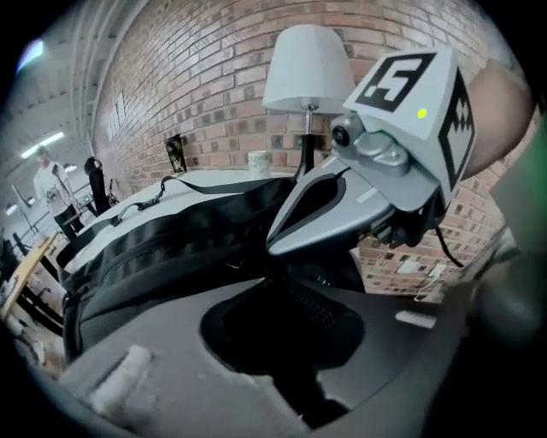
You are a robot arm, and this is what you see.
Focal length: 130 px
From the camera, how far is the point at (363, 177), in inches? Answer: ~3 in
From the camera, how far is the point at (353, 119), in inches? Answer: ~3 in
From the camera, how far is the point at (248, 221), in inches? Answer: ~6 in
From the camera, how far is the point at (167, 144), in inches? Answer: ~18 in
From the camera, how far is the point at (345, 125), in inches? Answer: ~3 in
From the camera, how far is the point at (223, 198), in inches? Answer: ~7 in
